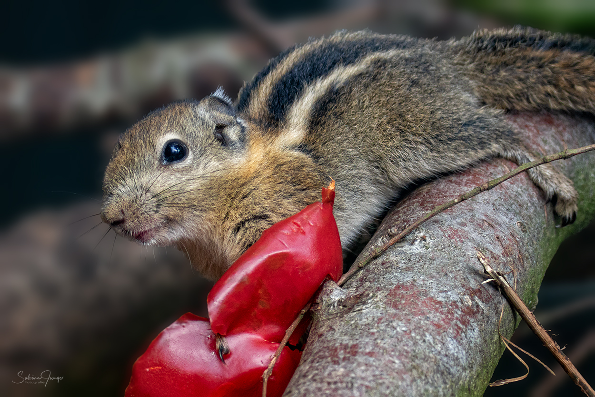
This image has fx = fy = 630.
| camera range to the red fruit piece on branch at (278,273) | 15.0 cm |
